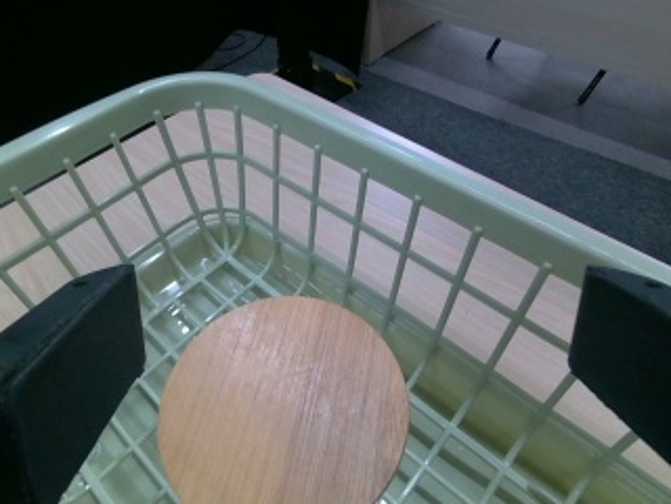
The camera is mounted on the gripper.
Camera-to-point (565, 150) range?
=> Around 1474 millimetres
Camera-to-point (416, 446) range?
=> Around 240 millimetres
Camera-to-point (573, 87) range?
=> Around 1712 millimetres
Camera-to-point (344, 452) range?
=> Around 112 millimetres
Camera-to-point (336, 156) range?
=> Around 227 millimetres
Camera-to-point (114, 469) range?
=> Around 235 millimetres
